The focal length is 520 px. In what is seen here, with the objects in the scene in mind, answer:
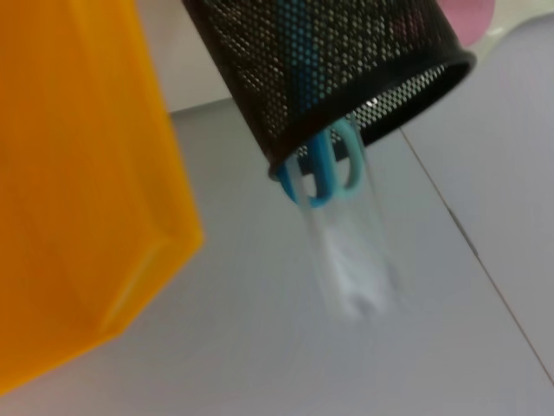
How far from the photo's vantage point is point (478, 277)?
17.90 inches

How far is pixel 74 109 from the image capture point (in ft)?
0.432

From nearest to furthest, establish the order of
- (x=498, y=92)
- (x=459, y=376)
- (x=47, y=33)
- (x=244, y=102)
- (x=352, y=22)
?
(x=47, y=33)
(x=352, y=22)
(x=244, y=102)
(x=459, y=376)
(x=498, y=92)

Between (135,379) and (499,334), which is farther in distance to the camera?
(499,334)

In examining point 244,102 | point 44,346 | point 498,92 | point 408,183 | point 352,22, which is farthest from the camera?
point 498,92

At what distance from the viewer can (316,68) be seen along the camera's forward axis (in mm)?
162

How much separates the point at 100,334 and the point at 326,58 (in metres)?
0.183

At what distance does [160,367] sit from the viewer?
30.5 cm

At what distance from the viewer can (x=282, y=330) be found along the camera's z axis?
349 mm

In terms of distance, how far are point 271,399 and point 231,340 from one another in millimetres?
44

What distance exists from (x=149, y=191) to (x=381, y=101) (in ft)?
0.463

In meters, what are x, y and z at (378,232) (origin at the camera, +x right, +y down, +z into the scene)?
(0.077, 0.019, 0.421)

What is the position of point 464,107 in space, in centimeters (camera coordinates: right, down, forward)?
(18.6, -10.5, 54.0)

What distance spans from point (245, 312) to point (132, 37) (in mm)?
255

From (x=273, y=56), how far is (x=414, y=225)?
302 mm

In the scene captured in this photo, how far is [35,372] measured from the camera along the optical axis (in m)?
0.252

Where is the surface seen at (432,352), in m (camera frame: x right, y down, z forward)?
(0.114, 0.109, 0.401)

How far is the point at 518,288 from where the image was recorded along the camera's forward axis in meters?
0.473

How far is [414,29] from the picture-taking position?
161mm

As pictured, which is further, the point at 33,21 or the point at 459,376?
the point at 459,376

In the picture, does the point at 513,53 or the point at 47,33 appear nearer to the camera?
the point at 47,33

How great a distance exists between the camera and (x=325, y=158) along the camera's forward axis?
0.675 feet

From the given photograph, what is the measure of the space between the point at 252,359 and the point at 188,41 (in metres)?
0.194
